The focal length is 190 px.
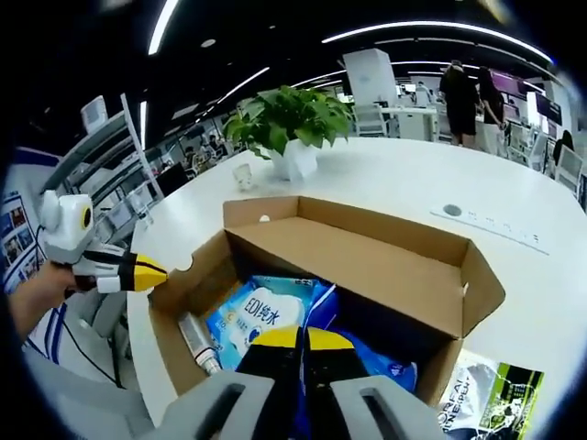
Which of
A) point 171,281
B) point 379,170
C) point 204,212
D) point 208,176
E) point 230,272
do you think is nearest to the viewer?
point 171,281

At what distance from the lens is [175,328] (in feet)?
0.659

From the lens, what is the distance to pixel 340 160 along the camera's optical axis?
653 millimetres

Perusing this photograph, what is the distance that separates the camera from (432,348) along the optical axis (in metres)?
0.095

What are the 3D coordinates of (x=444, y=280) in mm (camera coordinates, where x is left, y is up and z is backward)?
(-142, -45, -152)

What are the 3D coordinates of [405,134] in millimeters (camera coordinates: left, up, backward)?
(-1560, 1516, -2313)

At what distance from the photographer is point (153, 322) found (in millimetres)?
156

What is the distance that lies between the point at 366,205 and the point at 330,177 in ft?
0.679

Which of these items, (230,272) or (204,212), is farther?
(204,212)

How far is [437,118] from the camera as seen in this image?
6.223 feet

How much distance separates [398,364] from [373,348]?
2.7cm

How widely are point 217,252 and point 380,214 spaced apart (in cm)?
23.8

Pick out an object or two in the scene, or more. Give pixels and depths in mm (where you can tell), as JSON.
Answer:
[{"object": "pack", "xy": [261, 316], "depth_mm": 149}, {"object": "printed packet", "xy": [491, 399]}]

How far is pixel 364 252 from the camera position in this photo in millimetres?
215

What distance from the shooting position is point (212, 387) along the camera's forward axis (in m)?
0.047

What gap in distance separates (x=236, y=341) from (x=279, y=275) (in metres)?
0.084

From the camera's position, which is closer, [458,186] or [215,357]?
[215,357]

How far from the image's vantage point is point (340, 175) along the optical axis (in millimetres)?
543
